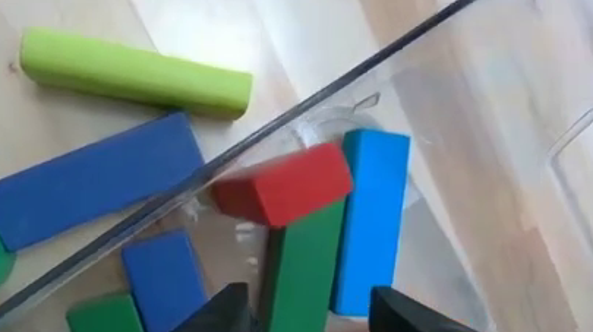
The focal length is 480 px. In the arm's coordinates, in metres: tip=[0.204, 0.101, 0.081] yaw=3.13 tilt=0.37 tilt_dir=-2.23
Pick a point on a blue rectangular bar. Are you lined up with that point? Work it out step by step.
Blue rectangular bar: pixel (374, 148)
Spot straight below the gripper: (247, 252)
Gap right in the picture ≈ 0.049 m
Gap up in the picture ≈ 0.043 m
Picture right, in the arm's axes = (cos(yaw), sin(yaw)) = (cos(3.13), sin(3.13)) = (-1.000, 0.012)
Picture up, in the arm's axes = (-sin(yaw), cos(yaw)) = (-0.012, -1.000)
Move = gap right * picture right + gap up * picture up = 0.049 * (-1.000, 0.012) + 0.043 * (-0.012, -1.000) = (-0.050, -0.042) m
New position = tip + move = (0.204, 0.101) + (-0.050, -0.042) = (0.154, 0.059) m
Distance to move = sqrt((-0.050)^2 + (-0.042)^2) = 0.065 m
Lined up (within 0.02 m)? 0.065 >= 0.02, so no
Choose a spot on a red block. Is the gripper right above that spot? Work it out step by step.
Red block: pixel (277, 190)
Spot straight below the gripper: (247, 252)
Gap right in the picture ≈ -0.004 m
Gap up in the picture ≈ 0.026 m
Picture right, in the arm's axes = (cos(yaw), sin(yaw)) = (cos(3.13), sin(3.13)) = (-1.000, 0.012)
Picture up, in the arm's axes = (-sin(yaw), cos(yaw)) = (-0.012, -1.000)
Move = gap right * picture right + gap up * picture up = -0.004 * (-1.000, 0.012) + 0.026 * (-0.012, -1.000) = (0.004, -0.026) m
New position = tip + move = (0.204, 0.101) + (0.004, -0.026) = (0.208, 0.075) m
Distance to move = sqrt(0.004^2 + (-0.026)^2) = 0.026 m
Lined up (within 0.02 m)? 0.026 >= 0.02, so no
